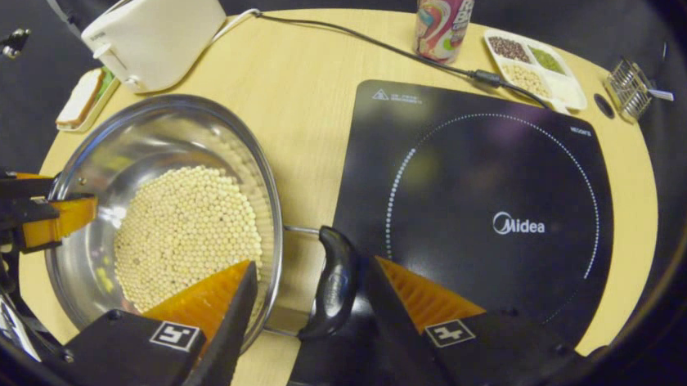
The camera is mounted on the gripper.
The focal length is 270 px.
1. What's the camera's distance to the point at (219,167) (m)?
0.219 m
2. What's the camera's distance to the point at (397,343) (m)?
0.086 m
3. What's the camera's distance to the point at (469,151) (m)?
0.192 m
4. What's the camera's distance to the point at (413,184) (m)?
0.189 m
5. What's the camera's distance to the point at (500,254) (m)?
0.161 m
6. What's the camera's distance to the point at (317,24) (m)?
0.336 m
